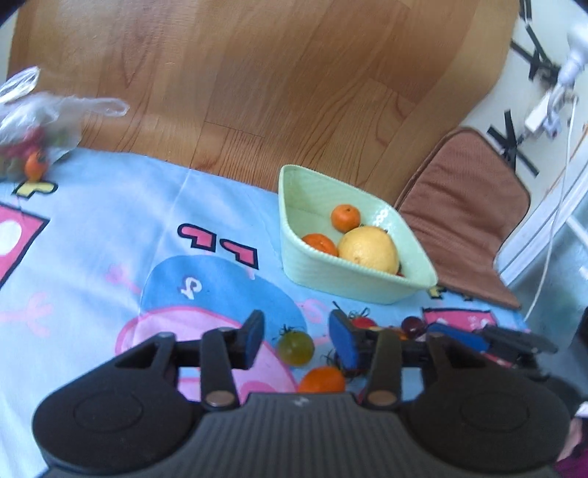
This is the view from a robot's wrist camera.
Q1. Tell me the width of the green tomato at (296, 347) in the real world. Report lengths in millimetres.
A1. 27

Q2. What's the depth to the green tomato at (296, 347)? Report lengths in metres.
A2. 0.178

